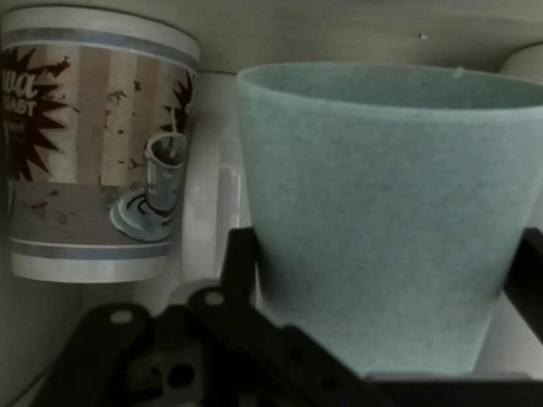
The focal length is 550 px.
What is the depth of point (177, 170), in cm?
26.0
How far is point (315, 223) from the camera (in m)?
0.128
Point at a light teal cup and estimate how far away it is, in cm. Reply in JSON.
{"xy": [395, 153], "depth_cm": 11.4}
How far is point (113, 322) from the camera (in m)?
0.109
